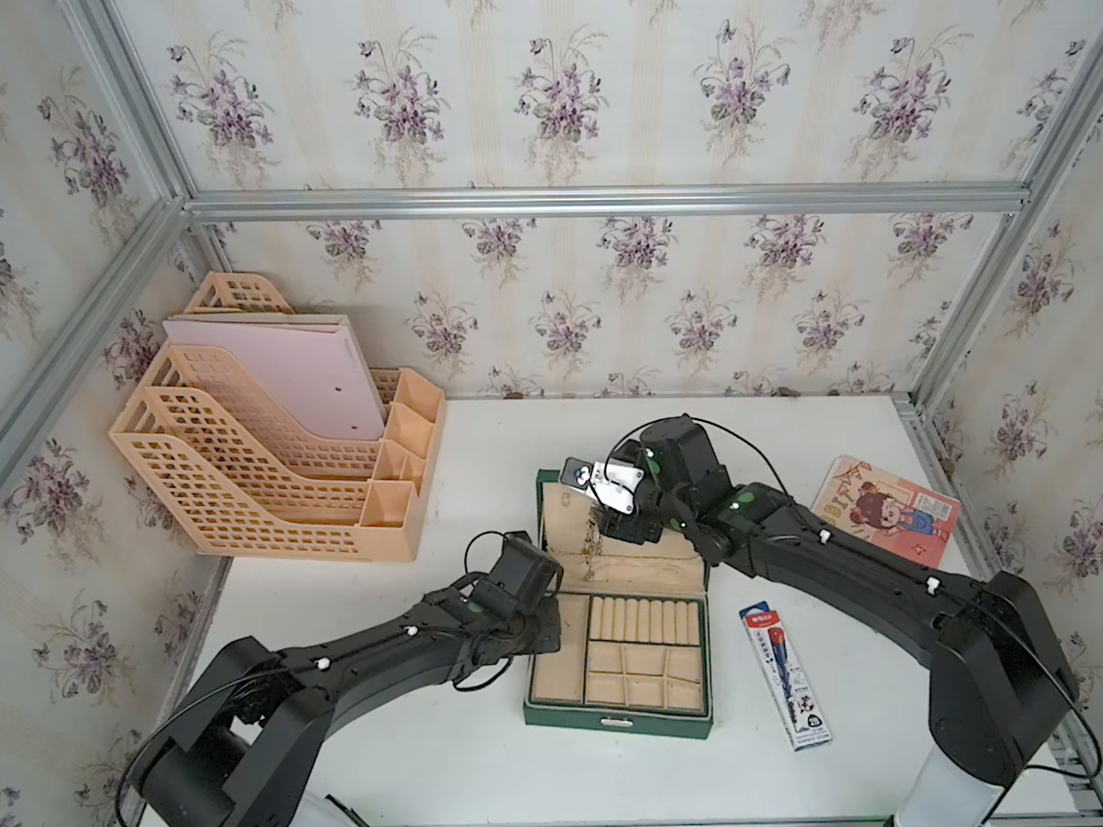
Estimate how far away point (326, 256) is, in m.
1.064
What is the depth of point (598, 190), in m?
0.979
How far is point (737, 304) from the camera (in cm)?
114.5
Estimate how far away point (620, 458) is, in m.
0.818
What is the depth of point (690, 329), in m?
1.181
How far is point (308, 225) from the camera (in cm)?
102.3
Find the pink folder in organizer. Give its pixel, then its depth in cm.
(322, 386), 97.0 cm
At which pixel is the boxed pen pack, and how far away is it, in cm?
(805, 725), 84.8 cm
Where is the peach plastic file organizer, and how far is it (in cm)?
(208, 443), 95.9 cm
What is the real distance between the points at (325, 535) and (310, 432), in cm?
17.8
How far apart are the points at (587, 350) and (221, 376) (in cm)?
57.7
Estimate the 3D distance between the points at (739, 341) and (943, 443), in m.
0.422
